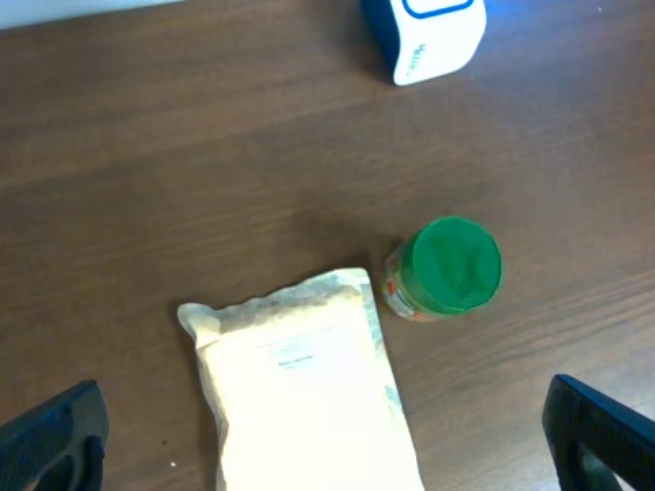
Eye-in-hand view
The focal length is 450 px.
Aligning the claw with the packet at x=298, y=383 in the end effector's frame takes 0.8 inches to the left and 6.3 inches down.
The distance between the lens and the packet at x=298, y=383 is 12.7 inches.
